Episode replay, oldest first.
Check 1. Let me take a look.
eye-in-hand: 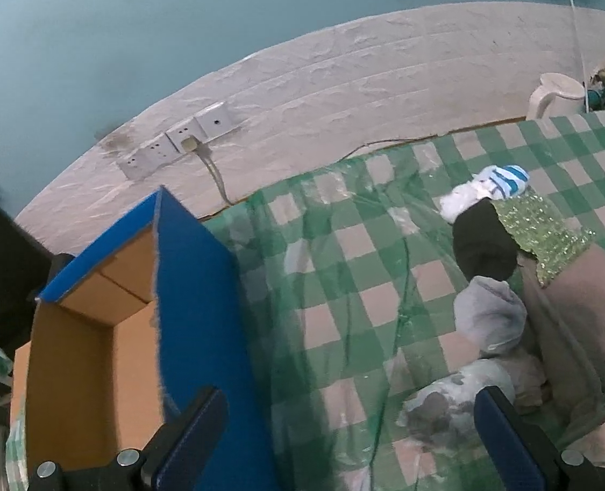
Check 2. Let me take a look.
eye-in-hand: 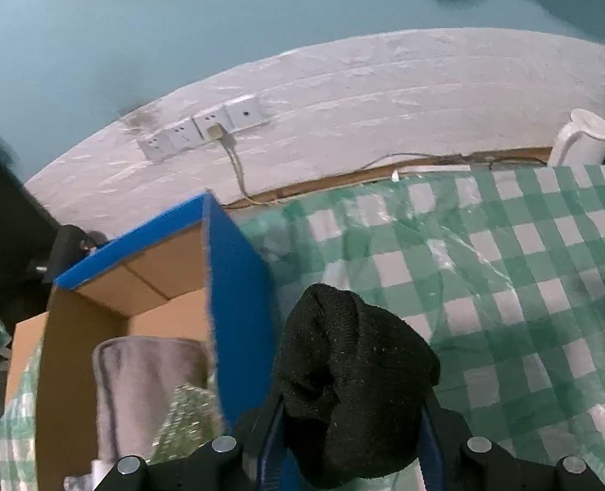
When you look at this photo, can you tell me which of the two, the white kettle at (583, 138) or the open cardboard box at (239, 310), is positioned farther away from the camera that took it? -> the white kettle
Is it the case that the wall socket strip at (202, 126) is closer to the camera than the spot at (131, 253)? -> nope
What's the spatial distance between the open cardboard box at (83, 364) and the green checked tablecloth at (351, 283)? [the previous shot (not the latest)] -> approx. 32.2 cm
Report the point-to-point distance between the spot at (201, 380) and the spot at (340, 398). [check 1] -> approx. 10.3 cm
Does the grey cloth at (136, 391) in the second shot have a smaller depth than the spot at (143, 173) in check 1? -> yep
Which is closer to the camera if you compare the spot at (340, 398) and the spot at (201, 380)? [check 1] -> the spot at (201, 380)
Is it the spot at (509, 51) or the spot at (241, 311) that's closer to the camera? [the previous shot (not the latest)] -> the spot at (241, 311)
